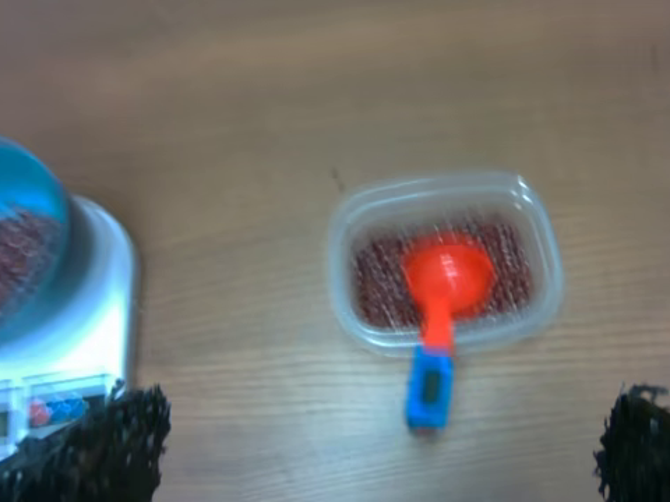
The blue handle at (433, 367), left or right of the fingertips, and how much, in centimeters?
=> 2.5 right
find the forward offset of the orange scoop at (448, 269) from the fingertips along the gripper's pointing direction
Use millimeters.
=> 234
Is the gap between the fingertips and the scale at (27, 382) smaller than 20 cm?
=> No
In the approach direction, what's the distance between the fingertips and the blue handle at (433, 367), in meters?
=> 0.150
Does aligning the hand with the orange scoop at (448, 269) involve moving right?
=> Yes
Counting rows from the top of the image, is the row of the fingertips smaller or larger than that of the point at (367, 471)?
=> Smaller
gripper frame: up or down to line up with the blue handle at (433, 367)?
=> down
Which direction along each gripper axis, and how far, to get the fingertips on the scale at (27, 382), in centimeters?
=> 29.0 left, 17.3 down, 20.5 forward
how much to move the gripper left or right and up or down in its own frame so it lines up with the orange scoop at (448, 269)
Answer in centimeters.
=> 4.2 right, 8.6 down
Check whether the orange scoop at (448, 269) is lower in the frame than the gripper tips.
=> No
